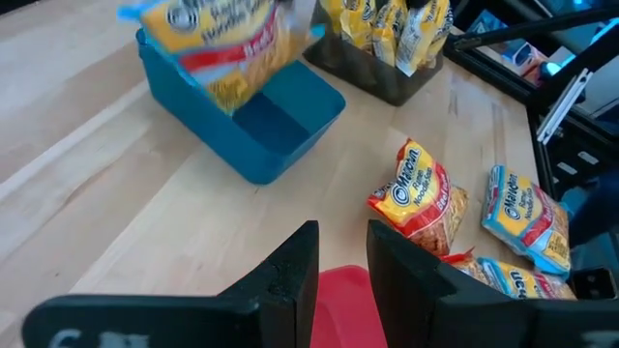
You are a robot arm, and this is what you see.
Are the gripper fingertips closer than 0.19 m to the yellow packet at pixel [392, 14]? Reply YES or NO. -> NO
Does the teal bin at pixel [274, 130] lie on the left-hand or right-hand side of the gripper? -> Left
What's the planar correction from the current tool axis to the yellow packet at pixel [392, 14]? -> Right by 0.099 m and up by 0.121 m
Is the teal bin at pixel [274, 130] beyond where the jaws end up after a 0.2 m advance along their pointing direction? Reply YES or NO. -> YES
